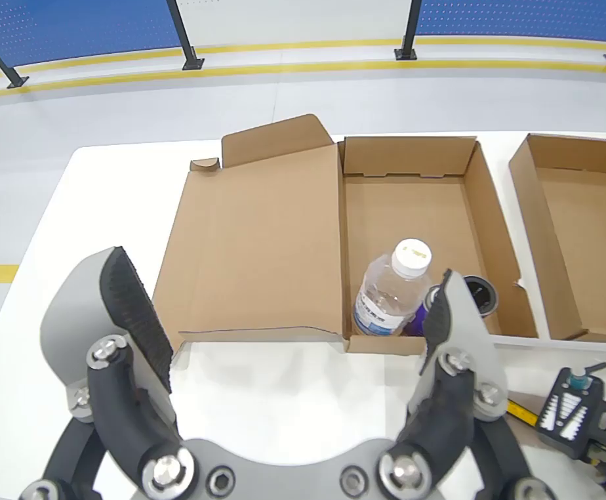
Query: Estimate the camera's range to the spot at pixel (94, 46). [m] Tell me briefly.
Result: 2.22 meters from the camera.
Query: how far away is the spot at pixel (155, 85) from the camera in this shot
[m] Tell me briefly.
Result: Estimated at 2.15 meters.
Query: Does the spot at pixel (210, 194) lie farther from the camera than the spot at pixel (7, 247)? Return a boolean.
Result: False
